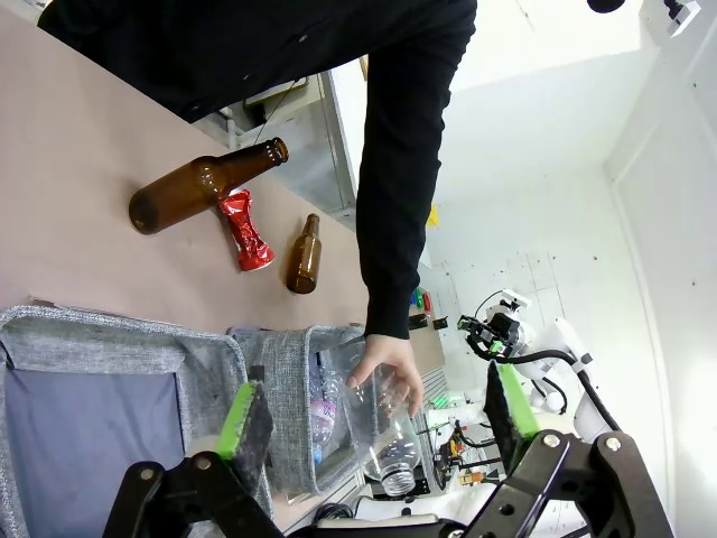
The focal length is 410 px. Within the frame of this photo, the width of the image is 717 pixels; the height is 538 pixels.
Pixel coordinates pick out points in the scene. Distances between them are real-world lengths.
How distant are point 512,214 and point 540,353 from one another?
2965 millimetres

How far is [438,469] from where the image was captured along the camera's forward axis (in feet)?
6.514

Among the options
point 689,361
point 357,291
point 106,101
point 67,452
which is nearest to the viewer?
point 67,452

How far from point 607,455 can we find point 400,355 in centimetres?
50.3

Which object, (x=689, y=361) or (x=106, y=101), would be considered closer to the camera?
(x=106, y=101)

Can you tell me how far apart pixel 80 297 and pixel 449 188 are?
3.341 m

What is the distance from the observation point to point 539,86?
2.031m

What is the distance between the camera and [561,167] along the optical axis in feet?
10.622

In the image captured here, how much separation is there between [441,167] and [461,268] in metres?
1.142

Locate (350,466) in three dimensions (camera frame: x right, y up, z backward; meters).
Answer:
(-0.013, -0.298, -0.586)

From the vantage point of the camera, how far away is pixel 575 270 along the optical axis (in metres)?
3.349

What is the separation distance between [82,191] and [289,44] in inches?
12.46

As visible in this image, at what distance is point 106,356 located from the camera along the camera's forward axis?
12.76 inches

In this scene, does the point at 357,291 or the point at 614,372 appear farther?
the point at 614,372

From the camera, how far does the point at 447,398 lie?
2.673m

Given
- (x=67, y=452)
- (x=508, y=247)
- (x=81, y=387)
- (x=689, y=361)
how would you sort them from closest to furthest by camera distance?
(x=67, y=452) → (x=81, y=387) → (x=689, y=361) → (x=508, y=247)

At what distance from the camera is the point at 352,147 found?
1448 mm

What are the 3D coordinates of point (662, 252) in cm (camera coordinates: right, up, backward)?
(242.4, 17.6, -260.3)

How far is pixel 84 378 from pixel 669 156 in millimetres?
3069

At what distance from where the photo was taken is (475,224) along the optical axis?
3745 mm

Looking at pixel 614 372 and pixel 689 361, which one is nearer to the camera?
pixel 689 361

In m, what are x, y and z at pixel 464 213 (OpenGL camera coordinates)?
(1.018, 0.589, -3.796)

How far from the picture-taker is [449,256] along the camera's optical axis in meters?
3.812
